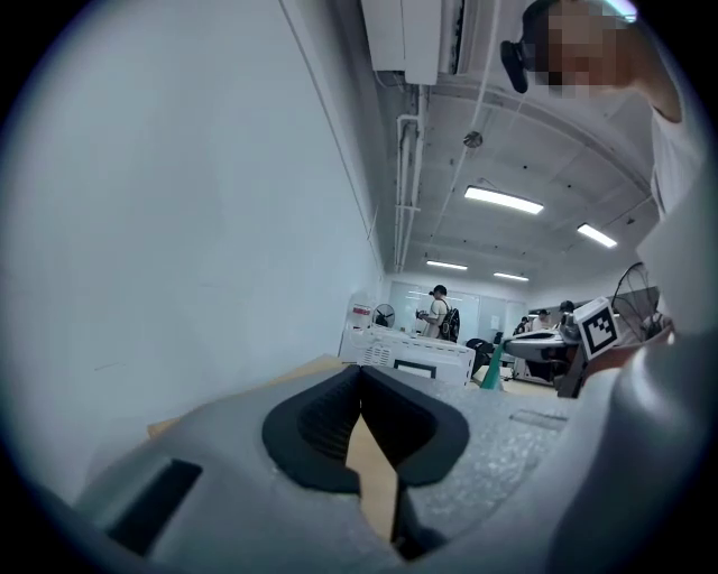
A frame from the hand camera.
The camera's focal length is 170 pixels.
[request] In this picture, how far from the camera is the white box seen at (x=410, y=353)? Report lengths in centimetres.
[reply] 60.2 centimetres.
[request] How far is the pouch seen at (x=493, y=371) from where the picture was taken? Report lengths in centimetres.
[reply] 23.1 centimetres.
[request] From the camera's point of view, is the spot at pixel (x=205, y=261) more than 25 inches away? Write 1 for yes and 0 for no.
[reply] 0
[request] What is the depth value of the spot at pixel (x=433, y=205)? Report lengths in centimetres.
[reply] 349.1 centimetres.
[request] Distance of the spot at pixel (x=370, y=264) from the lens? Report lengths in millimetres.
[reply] 2983 millimetres.
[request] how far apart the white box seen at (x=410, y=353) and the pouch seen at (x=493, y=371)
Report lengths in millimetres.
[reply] 390 millimetres.
